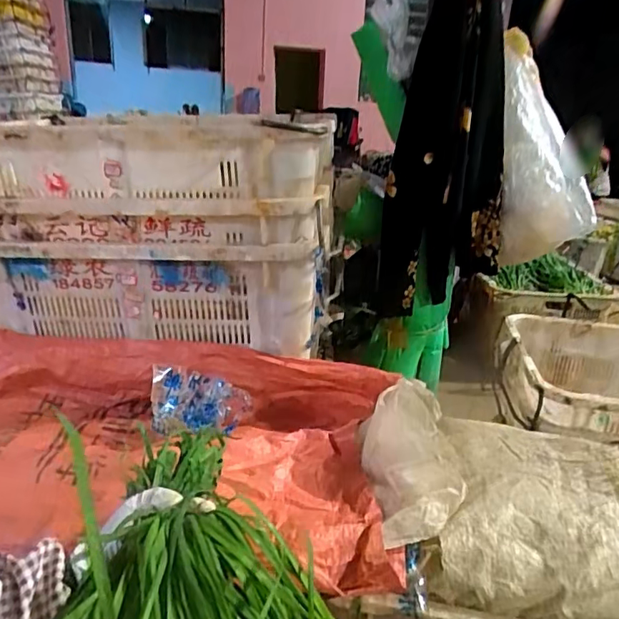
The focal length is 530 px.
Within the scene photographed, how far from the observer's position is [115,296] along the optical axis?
0.94m

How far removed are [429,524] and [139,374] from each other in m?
0.55

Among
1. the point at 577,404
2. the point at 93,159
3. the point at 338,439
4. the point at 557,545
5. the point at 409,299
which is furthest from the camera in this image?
the point at 409,299

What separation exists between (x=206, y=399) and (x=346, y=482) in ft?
0.83

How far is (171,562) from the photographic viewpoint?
0.42 metres

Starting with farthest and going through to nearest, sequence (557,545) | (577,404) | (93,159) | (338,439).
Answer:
1. (577,404)
2. (338,439)
3. (93,159)
4. (557,545)

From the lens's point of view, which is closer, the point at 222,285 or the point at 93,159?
the point at 93,159

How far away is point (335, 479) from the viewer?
0.83 metres

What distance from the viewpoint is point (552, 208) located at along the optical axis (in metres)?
1.09

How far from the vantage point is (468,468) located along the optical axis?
845mm

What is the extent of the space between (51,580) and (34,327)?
0.65 meters

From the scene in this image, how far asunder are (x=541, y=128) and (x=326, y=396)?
74.1cm

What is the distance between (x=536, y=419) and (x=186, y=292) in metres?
0.78

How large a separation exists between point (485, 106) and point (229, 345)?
29.43 inches

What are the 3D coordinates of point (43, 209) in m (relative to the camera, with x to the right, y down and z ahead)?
(-0.435, -0.164, 0.863)

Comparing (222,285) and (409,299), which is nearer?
(222,285)

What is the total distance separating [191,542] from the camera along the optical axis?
437 mm

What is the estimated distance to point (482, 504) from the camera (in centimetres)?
74.6

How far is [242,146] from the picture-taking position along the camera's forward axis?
0.84 m

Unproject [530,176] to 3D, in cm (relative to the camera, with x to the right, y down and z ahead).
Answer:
(45.7, -27.6, 109.6)

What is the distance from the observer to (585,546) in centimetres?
69.7

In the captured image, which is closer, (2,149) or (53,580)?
(53,580)

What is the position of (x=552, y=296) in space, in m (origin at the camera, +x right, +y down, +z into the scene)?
(0.988, -0.054, 2.147)
